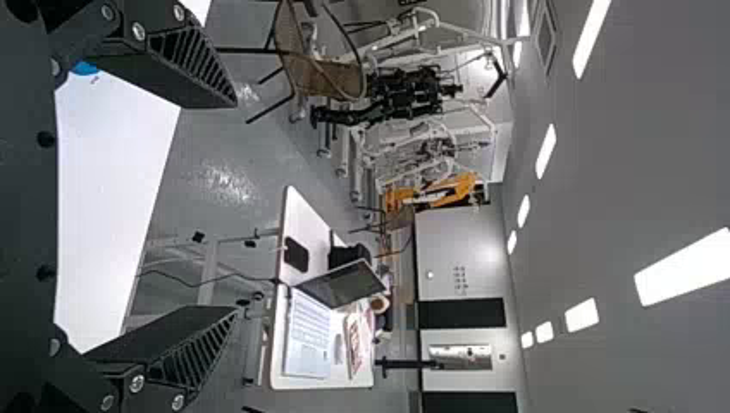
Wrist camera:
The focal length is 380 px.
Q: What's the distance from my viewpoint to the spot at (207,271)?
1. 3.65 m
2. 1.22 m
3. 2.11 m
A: 2
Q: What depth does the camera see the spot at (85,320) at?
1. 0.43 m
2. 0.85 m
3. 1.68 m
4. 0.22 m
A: 1
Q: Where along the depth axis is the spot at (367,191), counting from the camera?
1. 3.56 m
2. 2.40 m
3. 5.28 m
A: 3
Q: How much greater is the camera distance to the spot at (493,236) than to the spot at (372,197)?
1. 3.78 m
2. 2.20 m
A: 2
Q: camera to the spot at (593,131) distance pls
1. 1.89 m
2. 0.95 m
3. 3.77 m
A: 3
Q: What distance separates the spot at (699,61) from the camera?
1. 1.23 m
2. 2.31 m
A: 2
